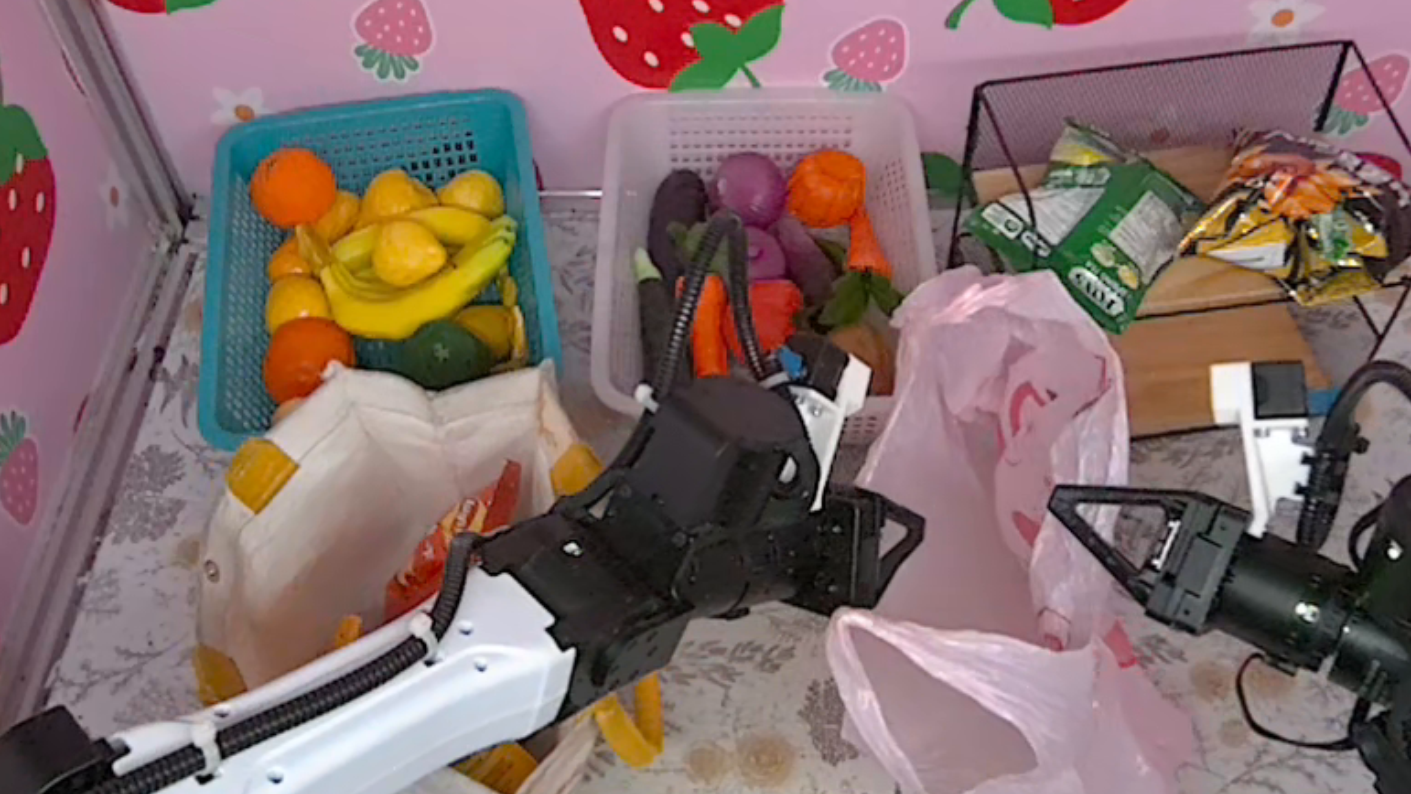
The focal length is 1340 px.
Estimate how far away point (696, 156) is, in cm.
121.2
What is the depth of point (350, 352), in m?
1.079
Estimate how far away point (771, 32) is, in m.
1.145
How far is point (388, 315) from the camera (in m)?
1.082
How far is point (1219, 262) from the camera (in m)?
0.921
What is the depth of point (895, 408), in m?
0.765
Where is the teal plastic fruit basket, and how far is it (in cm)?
(443, 136), 120.7 cm
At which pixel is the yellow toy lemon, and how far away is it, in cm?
(407, 255), 108.5 cm
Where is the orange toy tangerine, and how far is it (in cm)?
(295, 187), 114.8 cm
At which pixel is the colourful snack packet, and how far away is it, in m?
(1325, 220), 0.923 m
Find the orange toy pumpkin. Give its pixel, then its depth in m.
(828, 187), 1.167 m
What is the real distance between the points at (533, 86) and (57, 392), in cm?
48.7
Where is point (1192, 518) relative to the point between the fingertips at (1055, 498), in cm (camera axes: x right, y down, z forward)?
5.8, 0.4, -5.3
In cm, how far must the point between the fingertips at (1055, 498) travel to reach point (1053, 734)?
14.5
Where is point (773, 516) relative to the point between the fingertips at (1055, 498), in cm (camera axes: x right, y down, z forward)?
-15.7, 0.5, -3.6
